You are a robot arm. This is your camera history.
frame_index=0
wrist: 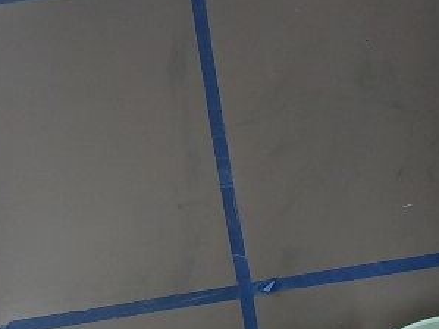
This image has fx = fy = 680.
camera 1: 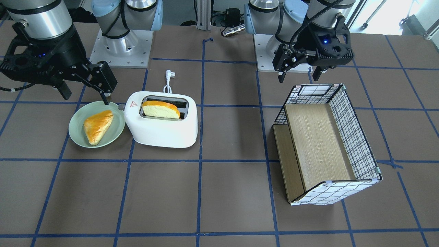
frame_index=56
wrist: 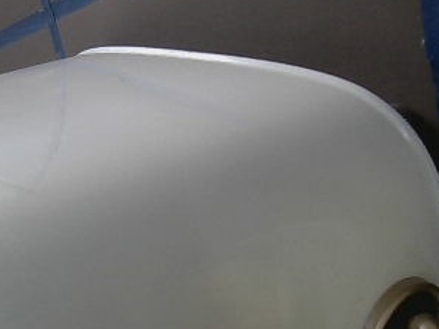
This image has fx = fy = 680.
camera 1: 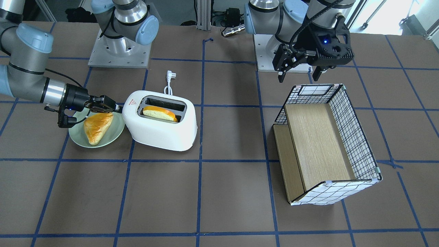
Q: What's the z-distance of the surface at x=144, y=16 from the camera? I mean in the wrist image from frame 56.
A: 318 mm.
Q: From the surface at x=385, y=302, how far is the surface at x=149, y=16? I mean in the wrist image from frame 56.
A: 188 mm.
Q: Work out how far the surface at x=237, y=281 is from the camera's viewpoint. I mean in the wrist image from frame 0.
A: 491 mm.
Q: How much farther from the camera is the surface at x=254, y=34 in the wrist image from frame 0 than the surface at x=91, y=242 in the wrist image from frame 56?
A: 354 mm.
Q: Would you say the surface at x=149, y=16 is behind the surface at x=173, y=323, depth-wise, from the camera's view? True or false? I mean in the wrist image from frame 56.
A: True.
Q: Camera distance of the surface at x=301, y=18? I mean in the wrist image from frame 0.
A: 501 mm.
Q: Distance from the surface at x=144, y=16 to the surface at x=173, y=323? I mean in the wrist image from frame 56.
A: 201 mm.
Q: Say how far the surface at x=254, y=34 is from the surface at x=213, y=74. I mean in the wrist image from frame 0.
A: 41 mm.
